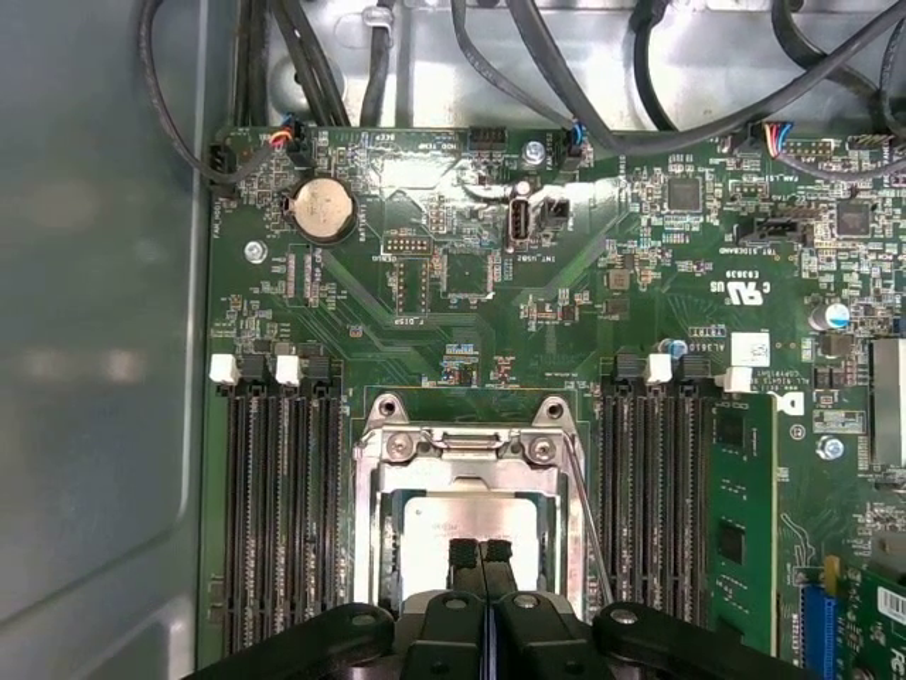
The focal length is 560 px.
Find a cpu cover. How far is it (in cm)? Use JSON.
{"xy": [466, 451], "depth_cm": 18.2}
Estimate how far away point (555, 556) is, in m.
0.181
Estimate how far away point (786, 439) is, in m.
0.187
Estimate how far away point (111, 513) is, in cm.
14.4
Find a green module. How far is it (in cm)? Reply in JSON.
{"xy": [741, 523], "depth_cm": 16.5}
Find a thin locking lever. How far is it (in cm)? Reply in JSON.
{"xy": [589, 531], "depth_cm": 18.4}
